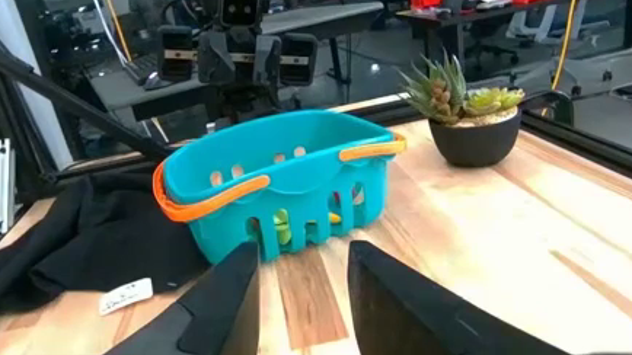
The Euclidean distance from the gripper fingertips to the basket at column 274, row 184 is 288 millimetres.
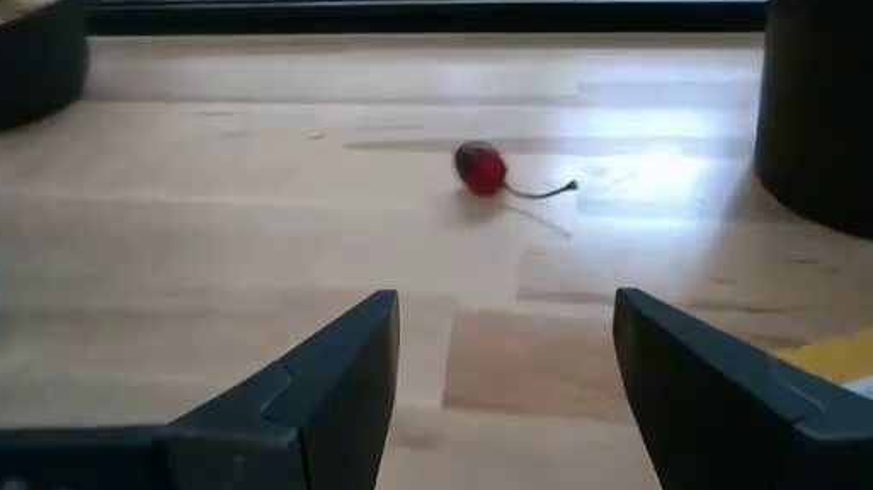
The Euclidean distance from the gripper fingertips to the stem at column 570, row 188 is 144 millimetres.
